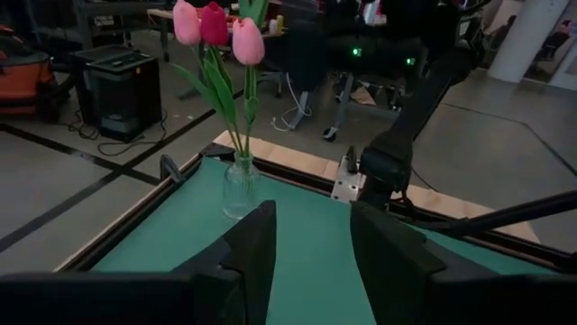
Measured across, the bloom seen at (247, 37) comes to 3.2 centimetres.
